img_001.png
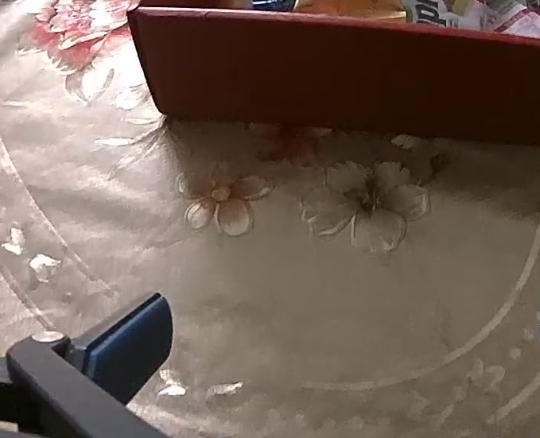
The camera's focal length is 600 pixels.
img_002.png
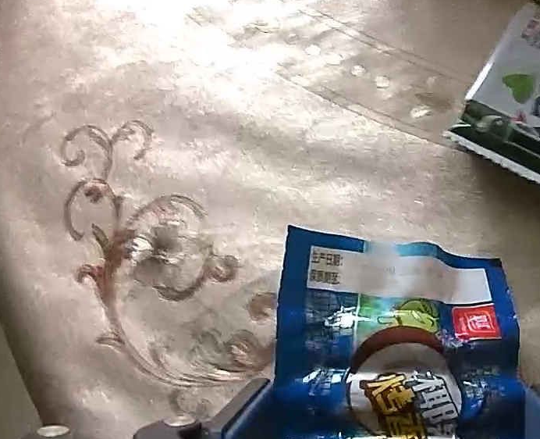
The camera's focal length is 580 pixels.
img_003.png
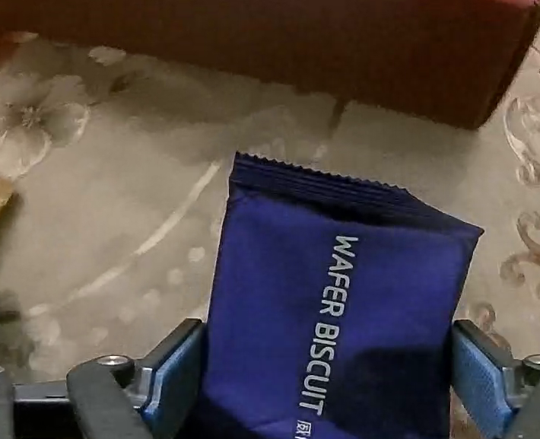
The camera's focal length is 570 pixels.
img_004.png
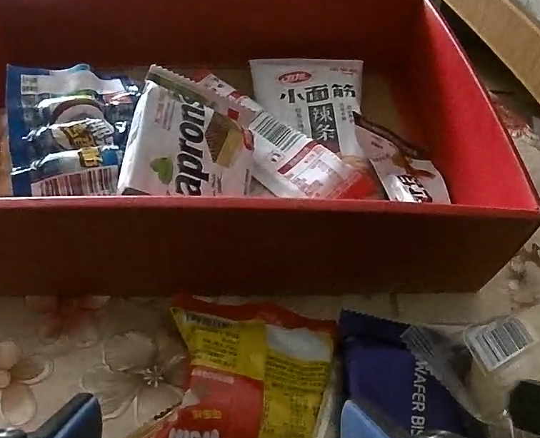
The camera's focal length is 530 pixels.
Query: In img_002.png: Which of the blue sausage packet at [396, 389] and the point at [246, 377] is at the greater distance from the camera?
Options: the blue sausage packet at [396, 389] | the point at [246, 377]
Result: the point at [246, 377]
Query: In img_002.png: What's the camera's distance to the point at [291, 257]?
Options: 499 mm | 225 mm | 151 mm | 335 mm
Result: 151 mm
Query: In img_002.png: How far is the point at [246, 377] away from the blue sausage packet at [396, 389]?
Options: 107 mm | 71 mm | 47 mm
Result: 47 mm
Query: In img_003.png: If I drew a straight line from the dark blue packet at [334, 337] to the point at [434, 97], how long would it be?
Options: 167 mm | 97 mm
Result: 97 mm
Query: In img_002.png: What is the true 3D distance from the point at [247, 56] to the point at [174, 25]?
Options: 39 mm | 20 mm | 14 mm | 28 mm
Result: 39 mm
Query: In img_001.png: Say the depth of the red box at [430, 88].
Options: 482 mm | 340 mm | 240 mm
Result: 240 mm
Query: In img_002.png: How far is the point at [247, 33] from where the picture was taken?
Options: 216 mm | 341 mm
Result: 216 mm
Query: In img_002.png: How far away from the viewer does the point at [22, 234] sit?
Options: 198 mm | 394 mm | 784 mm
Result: 198 mm
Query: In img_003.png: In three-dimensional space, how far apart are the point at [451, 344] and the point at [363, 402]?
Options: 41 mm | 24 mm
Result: 24 mm
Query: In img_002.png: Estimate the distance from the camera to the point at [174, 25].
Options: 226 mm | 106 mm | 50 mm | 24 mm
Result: 226 mm
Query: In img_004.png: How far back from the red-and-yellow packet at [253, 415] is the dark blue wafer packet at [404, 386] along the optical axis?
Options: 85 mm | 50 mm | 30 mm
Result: 30 mm
